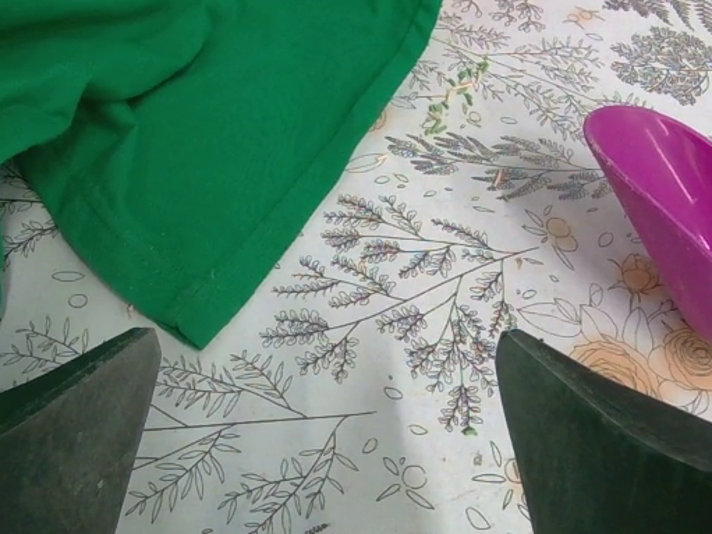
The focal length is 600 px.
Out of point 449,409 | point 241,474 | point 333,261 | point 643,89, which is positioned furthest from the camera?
point 643,89

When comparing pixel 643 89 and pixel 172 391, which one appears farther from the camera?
pixel 643 89

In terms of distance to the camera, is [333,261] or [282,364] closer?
[282,364]

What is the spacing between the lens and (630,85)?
312 millimetres

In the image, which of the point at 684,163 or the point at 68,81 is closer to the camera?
the point at 68,81

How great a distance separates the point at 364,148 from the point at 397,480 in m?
0.141

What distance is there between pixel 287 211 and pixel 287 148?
31mm

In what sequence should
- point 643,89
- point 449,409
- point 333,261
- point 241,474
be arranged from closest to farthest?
point 241,474
point 449,409
point 333,261
point 643,89

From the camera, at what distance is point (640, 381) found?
0.230 m

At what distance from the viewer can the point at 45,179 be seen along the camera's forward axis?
0.227 m

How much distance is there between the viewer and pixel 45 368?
20.0cm

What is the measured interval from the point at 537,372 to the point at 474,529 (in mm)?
96

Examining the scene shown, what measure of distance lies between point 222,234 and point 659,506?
0.599ft

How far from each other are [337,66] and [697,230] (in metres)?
0.166

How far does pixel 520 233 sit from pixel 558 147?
57mm

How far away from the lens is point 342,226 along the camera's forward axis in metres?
0.246

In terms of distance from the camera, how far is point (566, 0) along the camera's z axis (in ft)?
1.120

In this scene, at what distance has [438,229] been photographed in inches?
9.88

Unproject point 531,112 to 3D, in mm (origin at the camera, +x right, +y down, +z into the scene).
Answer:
(85, -75, 293)

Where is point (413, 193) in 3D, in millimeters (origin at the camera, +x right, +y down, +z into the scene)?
(24, -32, 259)

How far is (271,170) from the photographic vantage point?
0.813ft

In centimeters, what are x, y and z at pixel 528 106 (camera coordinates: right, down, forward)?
(8.4, -7.8, 29.5)

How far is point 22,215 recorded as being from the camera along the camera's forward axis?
226 mm
